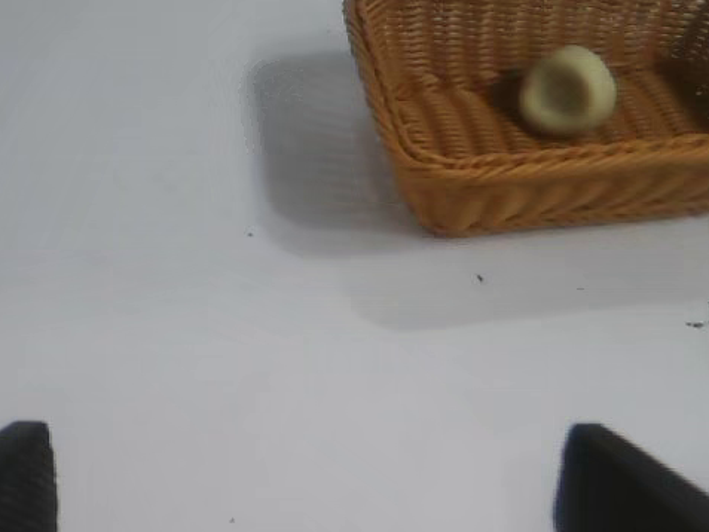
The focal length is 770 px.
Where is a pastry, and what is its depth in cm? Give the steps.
Pixel: (570, 89)
Opposite edges: (544, 58), (588, 131)
Apparent span = √((588 - 544)² + (131 - 58)²) = 85 px
Real span ≈ 5.3 cm
Depth = focal length × real span / apparent span = 770 × 5.3 / 85 = 48.0 cm
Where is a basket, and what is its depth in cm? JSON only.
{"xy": [541, 187], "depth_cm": 39.5}
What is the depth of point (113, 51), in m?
0.56
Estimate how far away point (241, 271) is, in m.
0.44
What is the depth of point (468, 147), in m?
0.48
